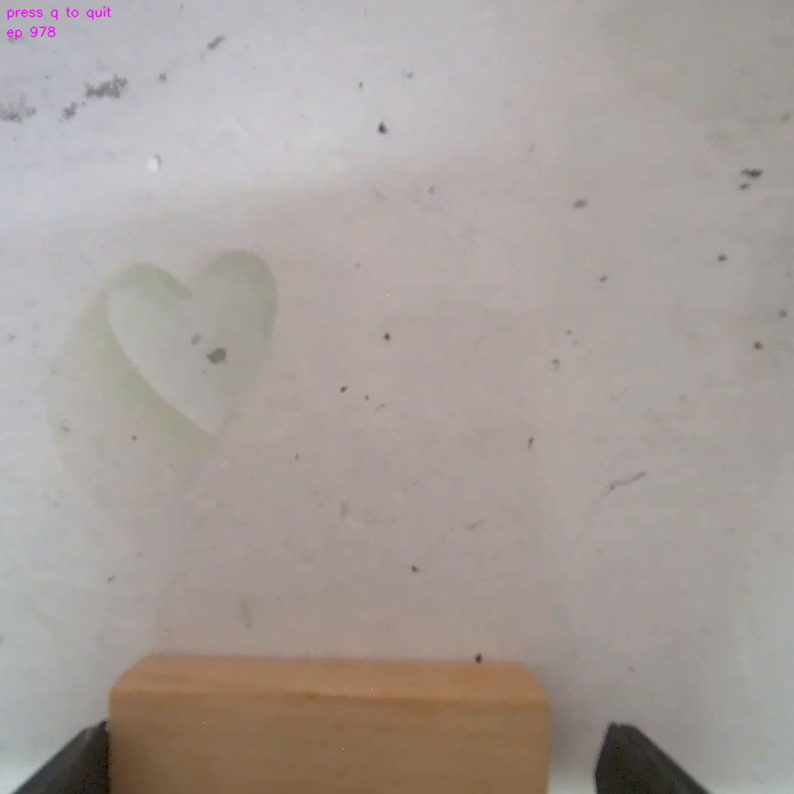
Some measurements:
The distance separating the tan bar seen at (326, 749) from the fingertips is 0.2 inches.
